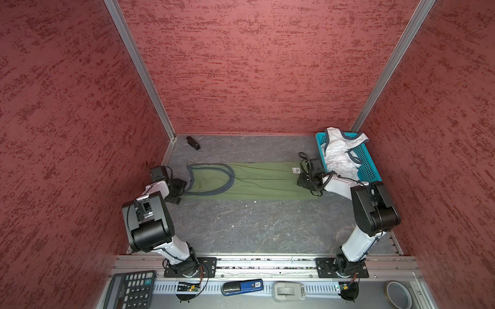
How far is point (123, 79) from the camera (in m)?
0.805
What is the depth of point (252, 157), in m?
1.131
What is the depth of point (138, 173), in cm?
91.1
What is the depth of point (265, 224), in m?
0.869
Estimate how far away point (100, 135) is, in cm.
68.5
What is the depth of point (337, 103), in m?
1.092
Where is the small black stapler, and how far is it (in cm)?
(190, 140), 117.1 cm
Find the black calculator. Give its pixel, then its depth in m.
(126, 288), 0.686 m
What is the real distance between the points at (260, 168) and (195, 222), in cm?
44.2
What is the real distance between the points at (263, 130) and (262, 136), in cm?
4.7
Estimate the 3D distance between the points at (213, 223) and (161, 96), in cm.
74.8
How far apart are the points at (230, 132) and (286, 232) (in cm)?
72.3
